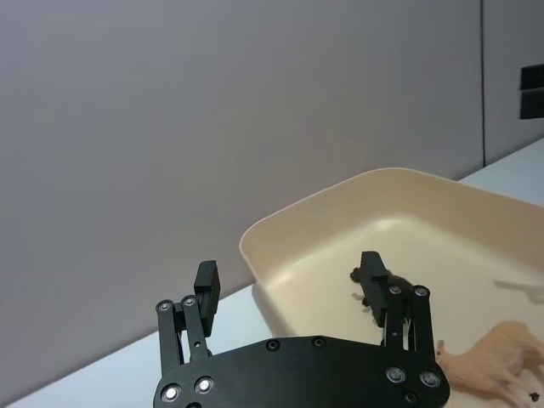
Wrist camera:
**Question:** Is point (124, 297) less than 730 millimetres out from the lens?
Options: No | Yes
**Answer:** Yes

**Question:** How much distance separates the camera from point (529, 142)?
Options: 1205 millimetres | 298 millimetres | 599 millimetres
**Answer:** 599 millimetres

**Question:** Please determine whether point (270, 279) is closer to the camera than point (33, 12).
Options: No | Yes
**Answer:** No

**Question:** Determine the distance from point (410, 369) to point (450, 190).
Options: 316 millimetres | 618 millimetres
**Answer:** 316 millimetres

